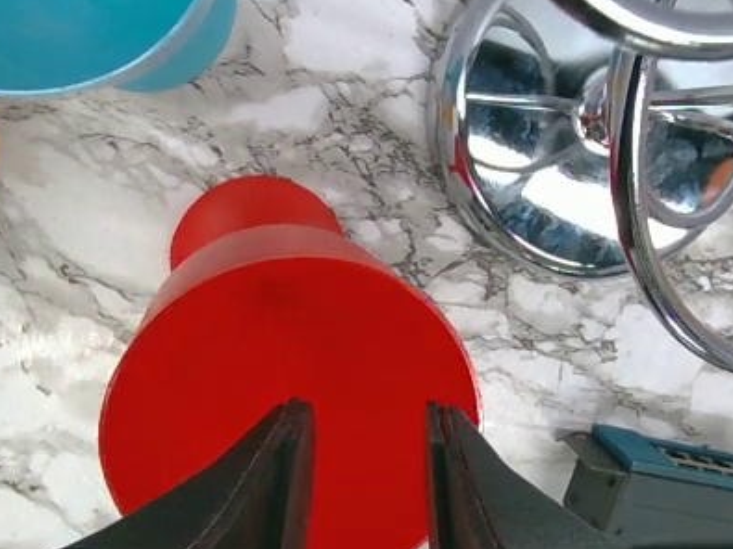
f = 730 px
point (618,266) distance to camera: 0.319 metres.
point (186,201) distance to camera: 0.309 metres.
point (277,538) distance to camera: 0.098 metres.
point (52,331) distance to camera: 0.313 metres.
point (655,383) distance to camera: 0.356 metres.
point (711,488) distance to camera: 0.323 metres.
